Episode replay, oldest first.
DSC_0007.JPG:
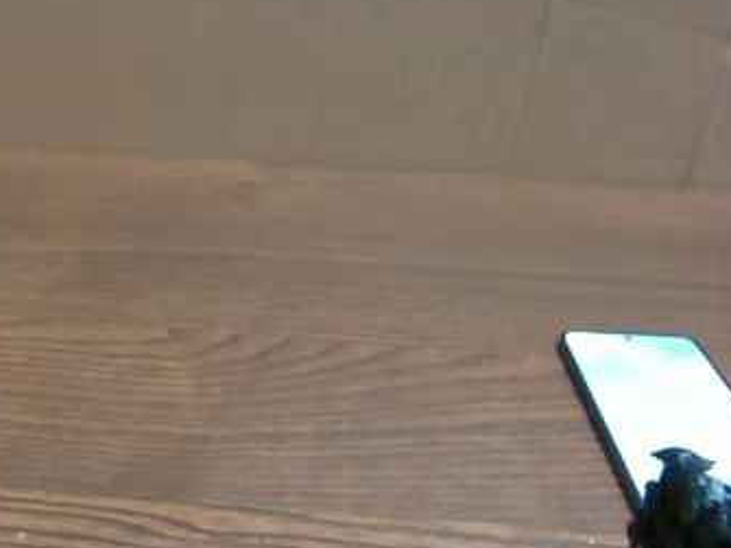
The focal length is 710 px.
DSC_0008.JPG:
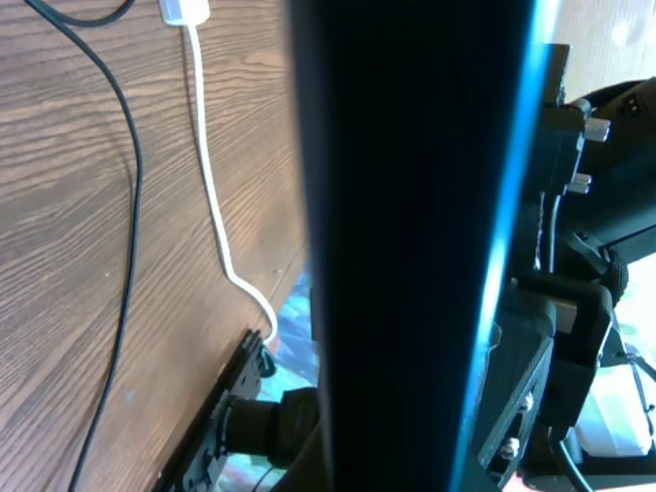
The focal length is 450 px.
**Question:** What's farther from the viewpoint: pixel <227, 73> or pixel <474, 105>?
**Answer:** pixel <227, 73>

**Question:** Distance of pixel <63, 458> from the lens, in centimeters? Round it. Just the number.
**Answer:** 35

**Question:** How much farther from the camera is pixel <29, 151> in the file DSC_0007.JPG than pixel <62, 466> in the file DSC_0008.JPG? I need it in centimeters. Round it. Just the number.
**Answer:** 23

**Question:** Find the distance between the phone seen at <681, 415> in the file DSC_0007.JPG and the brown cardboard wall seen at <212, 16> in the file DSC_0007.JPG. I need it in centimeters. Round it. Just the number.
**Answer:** 42

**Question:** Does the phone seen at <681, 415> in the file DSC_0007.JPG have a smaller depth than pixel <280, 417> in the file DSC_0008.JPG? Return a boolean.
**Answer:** True

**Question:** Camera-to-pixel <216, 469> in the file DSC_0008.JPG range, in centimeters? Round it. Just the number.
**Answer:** 52

